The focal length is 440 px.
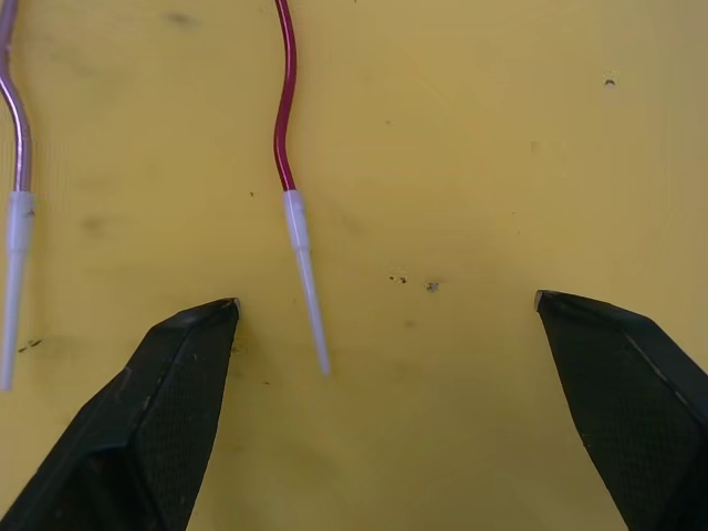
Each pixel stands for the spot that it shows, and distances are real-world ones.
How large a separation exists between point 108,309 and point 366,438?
6.4cm

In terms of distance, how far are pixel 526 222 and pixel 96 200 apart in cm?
10.5

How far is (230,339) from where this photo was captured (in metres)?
0.095

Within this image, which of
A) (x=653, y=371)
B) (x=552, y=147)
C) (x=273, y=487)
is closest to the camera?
(x=653, y=371)

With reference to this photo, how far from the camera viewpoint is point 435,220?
10.7 cm

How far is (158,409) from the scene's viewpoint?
0.063 metres

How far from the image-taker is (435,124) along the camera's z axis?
0.371ft

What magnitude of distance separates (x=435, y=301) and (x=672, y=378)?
0.049 m

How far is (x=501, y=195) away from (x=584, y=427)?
0.058 meters

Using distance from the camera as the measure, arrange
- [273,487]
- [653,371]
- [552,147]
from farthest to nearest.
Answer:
[552,147]
[273,487]
[653,371]

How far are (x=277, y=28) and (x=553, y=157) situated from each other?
0.082 m

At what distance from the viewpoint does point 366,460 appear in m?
0.093

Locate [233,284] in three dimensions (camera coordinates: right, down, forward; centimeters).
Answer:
(-2.7, 0.6, 9.9)

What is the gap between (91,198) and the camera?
0.326ft

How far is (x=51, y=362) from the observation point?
0.091 metres

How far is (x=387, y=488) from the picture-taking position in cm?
9.2

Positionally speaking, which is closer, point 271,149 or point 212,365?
point 212,365

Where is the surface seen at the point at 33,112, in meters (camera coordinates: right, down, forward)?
(-0.077, -0.035, 0.102)

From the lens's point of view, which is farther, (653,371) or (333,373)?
(333,373)

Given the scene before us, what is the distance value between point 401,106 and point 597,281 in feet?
0.222

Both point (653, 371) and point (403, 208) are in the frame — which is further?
point (403, 208)

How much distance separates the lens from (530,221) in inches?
4.34

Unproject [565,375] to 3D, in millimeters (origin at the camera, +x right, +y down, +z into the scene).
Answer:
(44, 24, 89)
